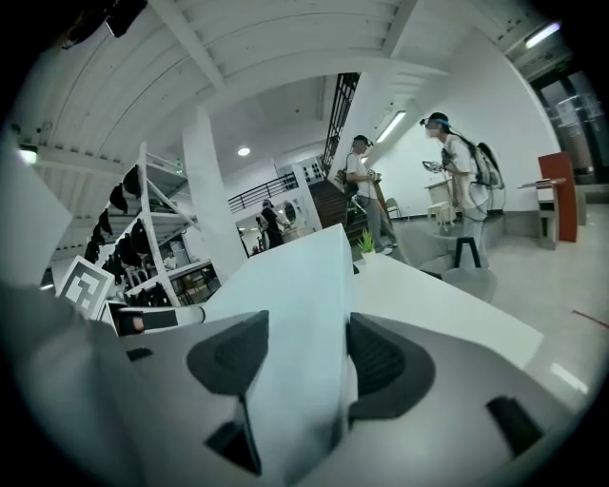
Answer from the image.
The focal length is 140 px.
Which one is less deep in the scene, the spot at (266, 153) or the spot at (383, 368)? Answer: Going with the spot at (383, 368).
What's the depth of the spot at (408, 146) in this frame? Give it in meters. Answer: Somewhere near 2.56 meters.
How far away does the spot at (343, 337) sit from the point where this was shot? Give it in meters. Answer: About 0.09 meters.
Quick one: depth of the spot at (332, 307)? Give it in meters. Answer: It's roughly 0.11 meters from the lens.
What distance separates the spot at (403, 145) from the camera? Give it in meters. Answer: It's roughly 2.66 meters from the lens.
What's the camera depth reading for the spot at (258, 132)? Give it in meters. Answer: Roughly 4.99 meters from the viewpoint.
